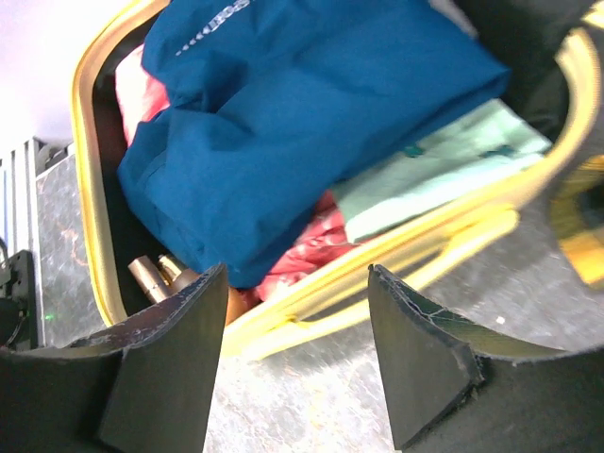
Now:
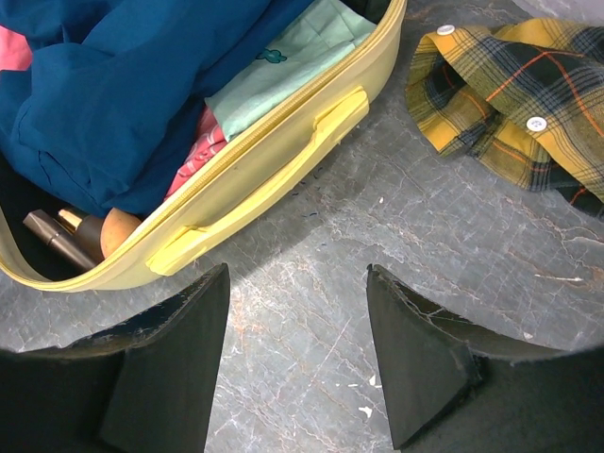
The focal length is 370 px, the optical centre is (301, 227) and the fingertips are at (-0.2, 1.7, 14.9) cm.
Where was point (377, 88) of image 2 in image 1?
[523, 203]
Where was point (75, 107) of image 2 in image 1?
[207, 190]
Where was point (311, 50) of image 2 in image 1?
[454, 147]
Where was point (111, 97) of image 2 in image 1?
[246, 189]
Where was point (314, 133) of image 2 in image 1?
[445, 243]
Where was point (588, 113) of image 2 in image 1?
out of view
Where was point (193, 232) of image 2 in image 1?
[296, 325]
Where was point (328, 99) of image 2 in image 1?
[472, 215]
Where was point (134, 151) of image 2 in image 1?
[254, 241]
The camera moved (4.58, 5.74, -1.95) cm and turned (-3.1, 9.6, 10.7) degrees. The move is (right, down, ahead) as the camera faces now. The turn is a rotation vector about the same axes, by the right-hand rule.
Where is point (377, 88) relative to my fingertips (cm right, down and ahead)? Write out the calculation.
In image 1: (523, 203)
Lens distortion: small
Corrected for the turn = (523, 203) rotated by (3.1, -9.6, -10.7) degrees = (438, 153)
Disparity in y = 153 - 88 = 65 px
Pixels from centre = 153 - 227 = -74 px
Depth = (focal length * move down - pixels from centre * move ahead) / disparity = (370 * 5.74 - (-74) * (-1.95)) / 65 = (2123.8 - 144.3) / 65 = 1979.5 / 65 = 30.5 cm
Right of the camera: about 6.2 cm
Down from the camera: about -11.6 cm
Offset = (right, down, depth) - fingertips = (6.2, -11.6, 30.5) - (-0.2, 1.7, 14.9) = (6.4, -13.3, 15.6) cm
Would closing now pinch that exact spot? no
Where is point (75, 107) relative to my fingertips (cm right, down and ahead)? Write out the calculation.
In image 1: (207, 190)
Lens distortion: small
Corrected for the turn = (207, 190) rotated by (3.1, -9.6, -10.7) degrees = (129, 192)
Disparity in y = 192 - 107 = 85 px
Pixels from centre = 192 - 227 = -35 px
Depth = (focal length * move down - pixels from centre * move ahead) / disparity = (370 * 5.74 - (-35) * (-1.95)) / 85 = (2123.8 - 68.25) / 85 = 2055.55 / 85 = 24.2 cm
Right of the camera: about -15.1 cm
Down from the camera: about -8.0 cm
Offset = (right, down, depth) - fingertips = (-15.1, -8.0, 24.2) - (-0.2, 1.7, 14.9) = (-14.9, -9.7, 9.3) cm
Would closing now pinch that exact spot? no
